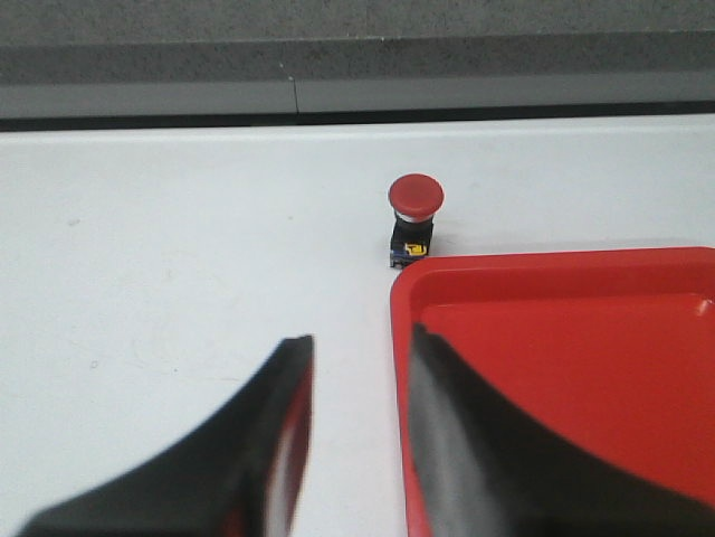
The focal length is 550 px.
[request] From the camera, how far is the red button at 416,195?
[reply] 37.9 cm
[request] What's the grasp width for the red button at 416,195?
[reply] 3.7 cm
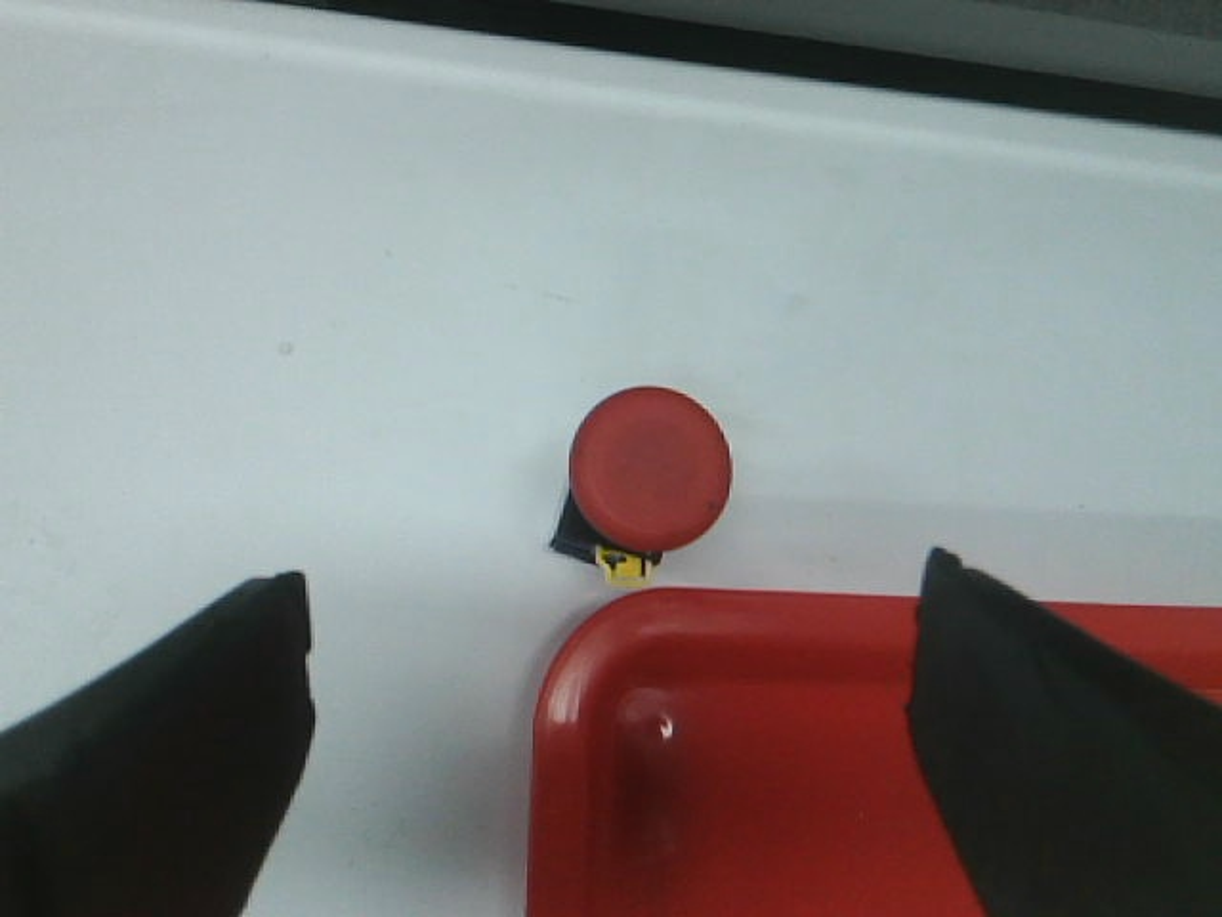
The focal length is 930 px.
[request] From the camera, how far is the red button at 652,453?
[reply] 22.2 cm
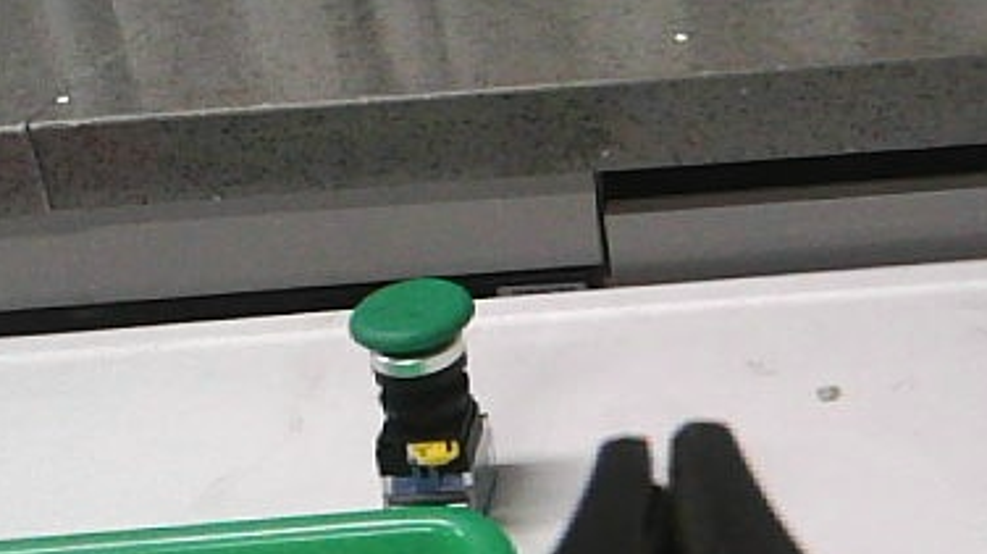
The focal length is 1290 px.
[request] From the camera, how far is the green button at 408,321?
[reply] 39.4 cm
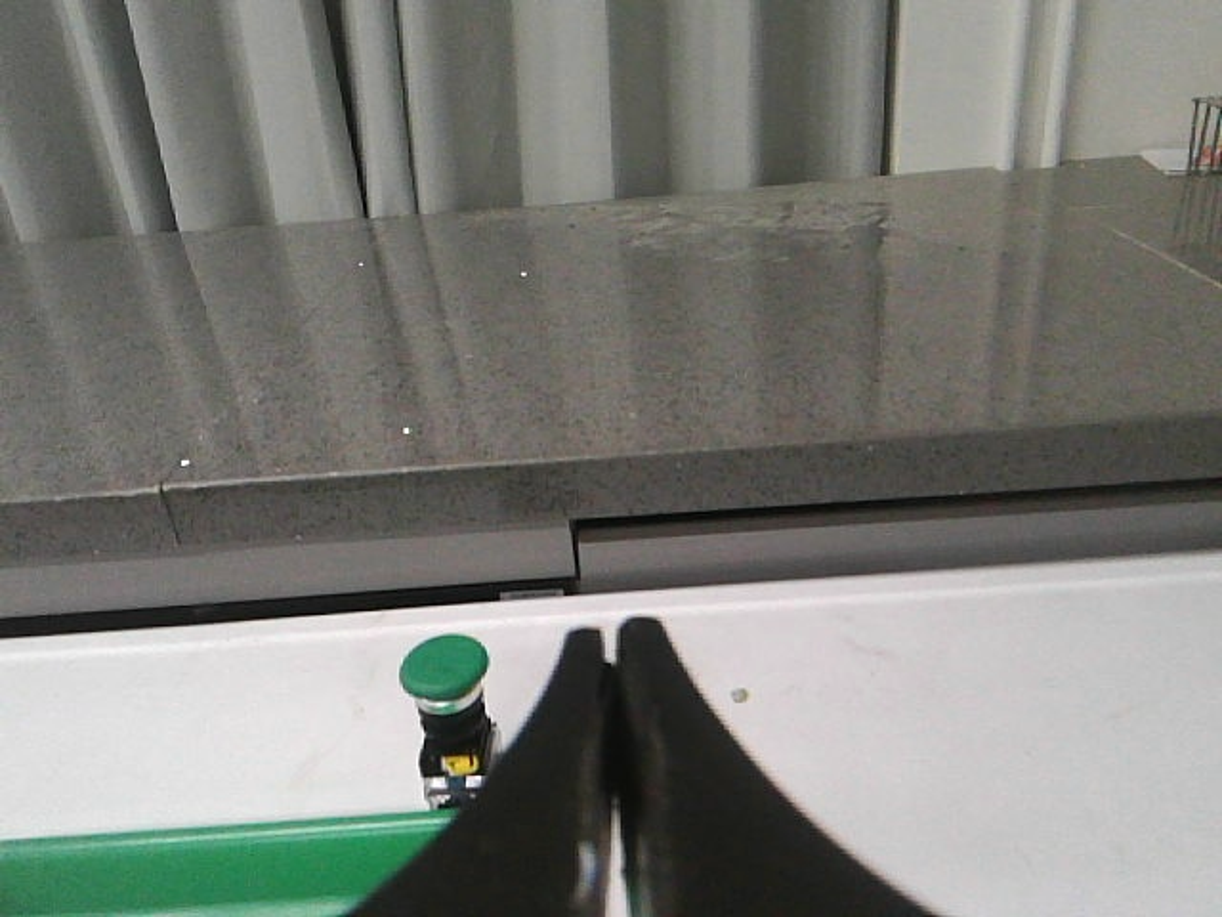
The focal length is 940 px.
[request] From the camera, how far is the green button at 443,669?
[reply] 40.1 cm
